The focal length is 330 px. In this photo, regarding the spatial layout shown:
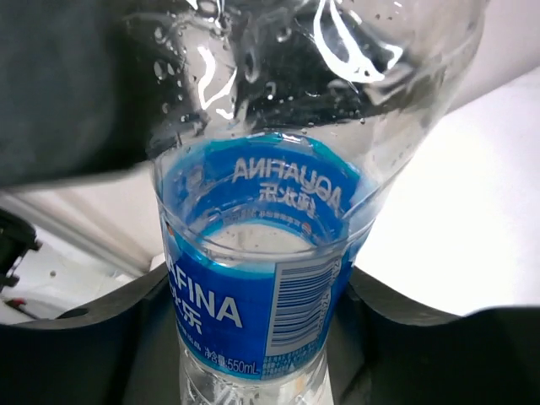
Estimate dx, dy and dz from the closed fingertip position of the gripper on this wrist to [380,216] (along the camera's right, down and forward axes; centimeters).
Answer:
(18.6, 0.0, 40.2)

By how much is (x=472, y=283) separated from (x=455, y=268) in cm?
2.8

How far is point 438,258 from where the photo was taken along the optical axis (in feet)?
1.496

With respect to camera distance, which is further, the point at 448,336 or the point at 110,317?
the point at 110,317

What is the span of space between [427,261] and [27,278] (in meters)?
0.513

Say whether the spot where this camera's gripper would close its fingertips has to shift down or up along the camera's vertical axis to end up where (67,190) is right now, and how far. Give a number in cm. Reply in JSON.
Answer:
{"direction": "up", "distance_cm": 5.0}

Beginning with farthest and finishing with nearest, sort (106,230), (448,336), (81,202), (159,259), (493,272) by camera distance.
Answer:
(159,259)
(106,230)
(81,202)
(493,272)
(448,336)

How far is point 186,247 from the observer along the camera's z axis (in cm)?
7.7

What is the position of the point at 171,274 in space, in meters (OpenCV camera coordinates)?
(-0.027, 0.019, 0.088)

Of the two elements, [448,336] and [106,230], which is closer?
[448,336]

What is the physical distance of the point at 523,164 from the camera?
46.7cm

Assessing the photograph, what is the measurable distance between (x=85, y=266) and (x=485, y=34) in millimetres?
704

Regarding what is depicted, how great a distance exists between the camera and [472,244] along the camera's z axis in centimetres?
44.2

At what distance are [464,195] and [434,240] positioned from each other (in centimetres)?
8.5

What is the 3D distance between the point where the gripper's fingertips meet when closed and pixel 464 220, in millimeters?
422

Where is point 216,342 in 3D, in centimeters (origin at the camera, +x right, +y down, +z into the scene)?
(-1.5, 3.7, 8.9)

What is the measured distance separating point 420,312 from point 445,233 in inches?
17.97

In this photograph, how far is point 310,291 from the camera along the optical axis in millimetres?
81

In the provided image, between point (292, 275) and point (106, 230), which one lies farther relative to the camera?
point (106, 230)

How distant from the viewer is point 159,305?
9.2 cm

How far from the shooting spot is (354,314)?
0.263 ft

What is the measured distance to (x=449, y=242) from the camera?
18.16 inches

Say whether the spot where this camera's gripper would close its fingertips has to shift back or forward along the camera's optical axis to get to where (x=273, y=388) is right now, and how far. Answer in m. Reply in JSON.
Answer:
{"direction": "back", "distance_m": 0.047}

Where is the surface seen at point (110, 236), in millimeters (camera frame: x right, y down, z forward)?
(-387, 77, 799)

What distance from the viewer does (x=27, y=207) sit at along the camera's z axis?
662 mm

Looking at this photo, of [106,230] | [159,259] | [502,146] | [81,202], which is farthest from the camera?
[159,259]

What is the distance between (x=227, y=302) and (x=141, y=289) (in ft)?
0.092
